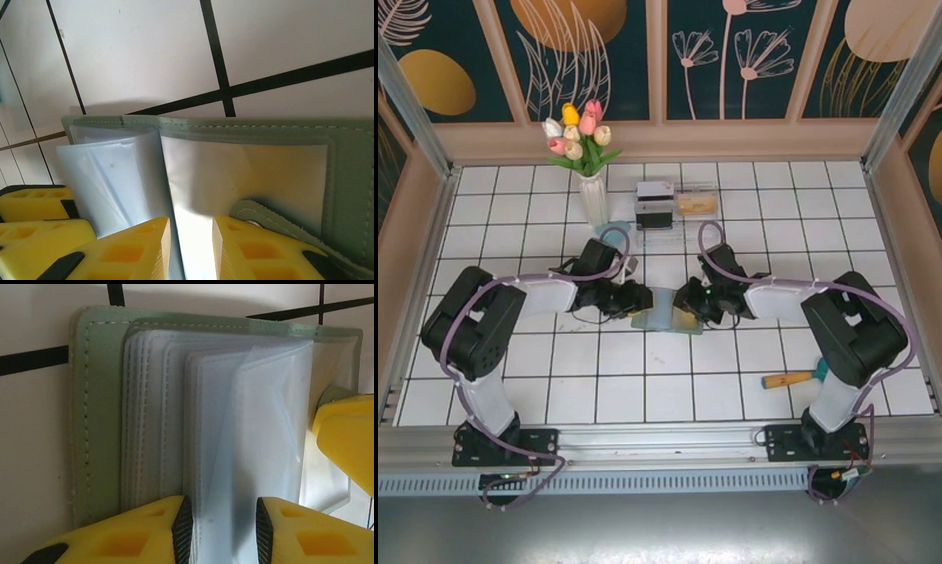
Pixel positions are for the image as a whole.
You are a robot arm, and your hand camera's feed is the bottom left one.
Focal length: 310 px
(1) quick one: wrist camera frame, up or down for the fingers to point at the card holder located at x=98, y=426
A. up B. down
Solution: A
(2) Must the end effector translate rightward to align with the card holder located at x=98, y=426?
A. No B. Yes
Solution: A
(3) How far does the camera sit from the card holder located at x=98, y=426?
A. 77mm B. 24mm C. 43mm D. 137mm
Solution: A
